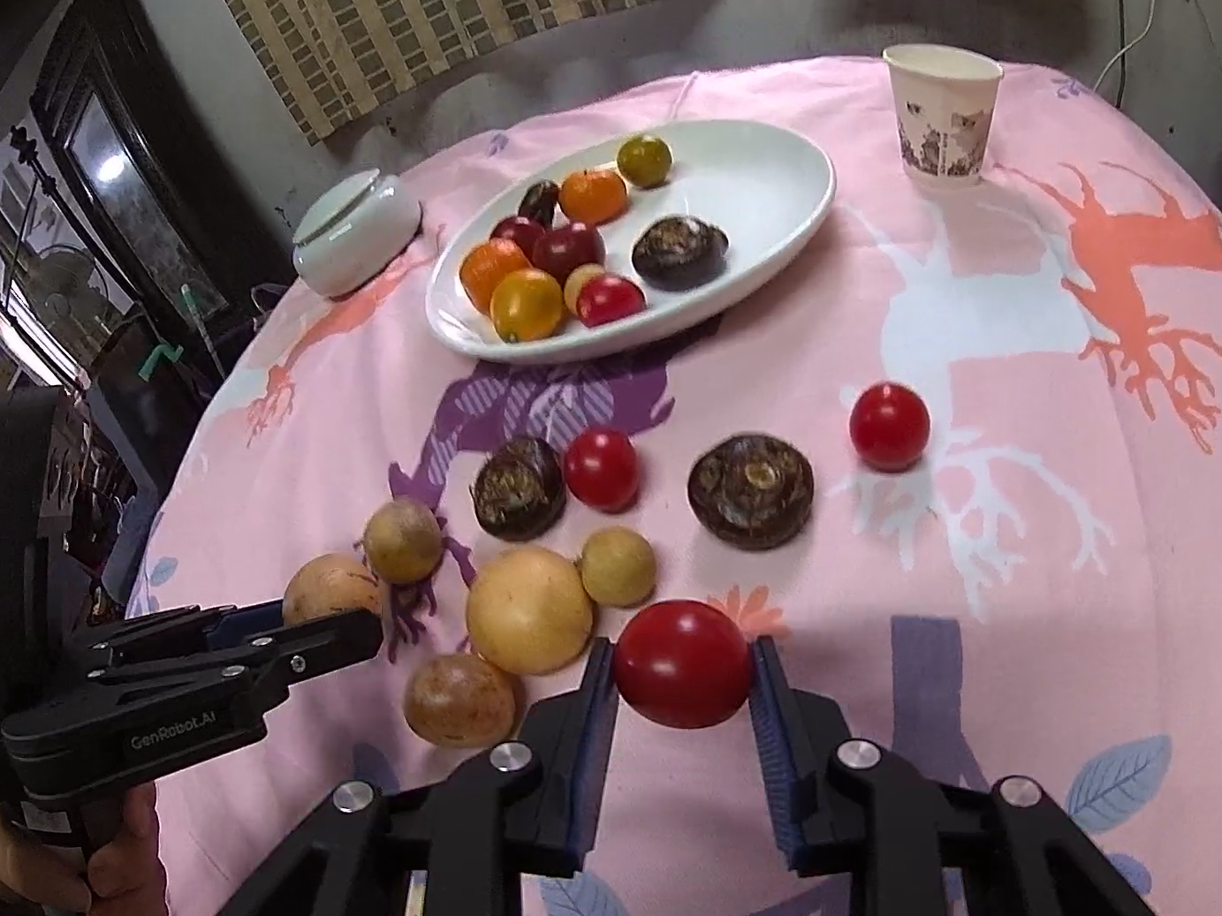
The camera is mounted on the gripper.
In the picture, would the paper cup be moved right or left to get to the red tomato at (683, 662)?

left

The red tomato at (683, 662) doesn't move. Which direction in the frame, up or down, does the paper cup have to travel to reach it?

down

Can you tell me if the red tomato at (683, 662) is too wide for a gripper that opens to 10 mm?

Yes.

